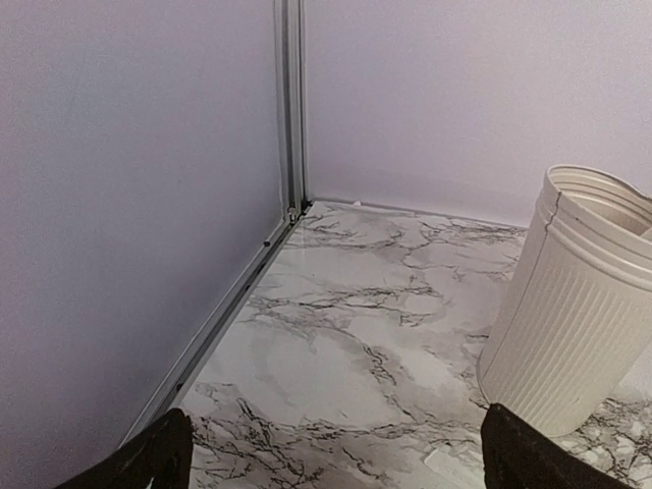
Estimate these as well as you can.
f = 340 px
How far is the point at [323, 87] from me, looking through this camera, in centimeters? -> It's roughly 43.3 centimeters from the lens.
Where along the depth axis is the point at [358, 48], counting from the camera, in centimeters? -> Maybe 39.3 centimeters.
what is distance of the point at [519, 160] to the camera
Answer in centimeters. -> 40.9 centimeters from the camera.
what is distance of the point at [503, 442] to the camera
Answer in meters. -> Roughly 0.077 meters from the viewpoint.
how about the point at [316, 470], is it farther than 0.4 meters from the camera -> no
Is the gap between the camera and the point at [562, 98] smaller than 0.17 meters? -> no
